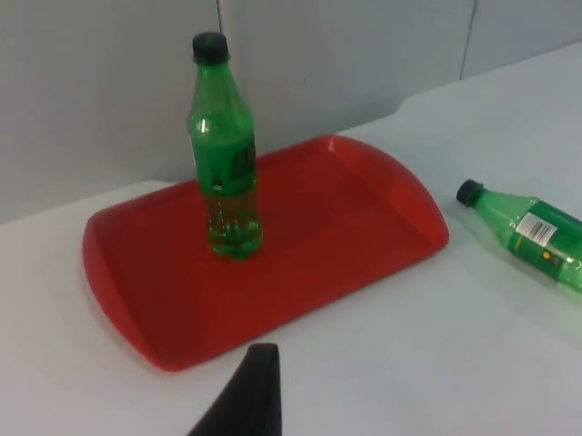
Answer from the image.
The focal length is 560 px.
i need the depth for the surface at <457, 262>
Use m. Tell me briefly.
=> Estimated at 0.607 m.
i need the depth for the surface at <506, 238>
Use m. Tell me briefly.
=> Estimated at 0.595 m.
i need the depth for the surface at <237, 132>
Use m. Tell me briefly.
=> Estimated at 0.500 m.
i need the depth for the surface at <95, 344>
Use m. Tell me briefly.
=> Estimated at 0.526 m.
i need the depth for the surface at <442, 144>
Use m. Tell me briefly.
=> Estimated at 0.777 m.
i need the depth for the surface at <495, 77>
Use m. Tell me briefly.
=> Estimated at 0.922 m.
